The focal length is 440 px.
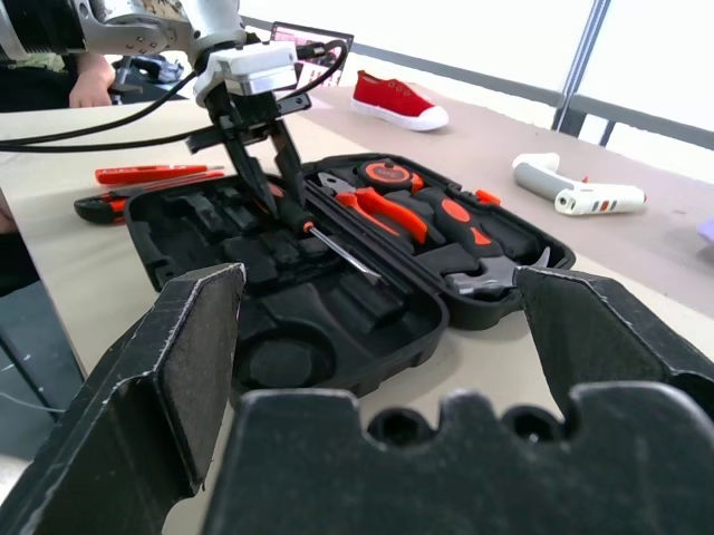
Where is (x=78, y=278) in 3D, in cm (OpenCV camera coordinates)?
(-19.3, 0.8, 30.5)

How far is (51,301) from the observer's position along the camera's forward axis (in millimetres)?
282

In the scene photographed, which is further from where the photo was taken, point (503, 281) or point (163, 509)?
point (503, 281)

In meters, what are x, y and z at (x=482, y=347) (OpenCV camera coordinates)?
(0.083, 0.051, 0.276)

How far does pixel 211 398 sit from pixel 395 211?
315 mm

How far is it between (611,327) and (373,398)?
7.09 inches

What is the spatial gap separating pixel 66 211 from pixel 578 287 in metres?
0.432

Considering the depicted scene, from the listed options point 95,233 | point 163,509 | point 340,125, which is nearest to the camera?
point 163,509

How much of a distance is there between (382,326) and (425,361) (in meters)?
0.034

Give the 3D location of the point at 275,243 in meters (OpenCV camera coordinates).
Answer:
(-0.057, -0.017, 0.324)

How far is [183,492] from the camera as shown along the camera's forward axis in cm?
6.7

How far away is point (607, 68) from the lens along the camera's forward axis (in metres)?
0.754

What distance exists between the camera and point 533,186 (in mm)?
499

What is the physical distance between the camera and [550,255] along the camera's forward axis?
0.340m

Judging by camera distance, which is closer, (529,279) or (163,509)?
(163,509)

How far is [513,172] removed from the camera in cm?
53.2

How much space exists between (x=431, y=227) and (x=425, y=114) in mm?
384

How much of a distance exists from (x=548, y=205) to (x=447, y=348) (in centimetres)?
29.5

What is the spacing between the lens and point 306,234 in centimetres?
33.3

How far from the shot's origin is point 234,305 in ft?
0.320

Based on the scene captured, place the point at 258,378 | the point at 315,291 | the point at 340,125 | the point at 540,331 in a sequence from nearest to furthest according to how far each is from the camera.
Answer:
the point at 540,331 < the point at 258,378 < the point at 315,291 < the point at 340,125

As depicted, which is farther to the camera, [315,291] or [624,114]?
[624,114]

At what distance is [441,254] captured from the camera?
12.92 inches
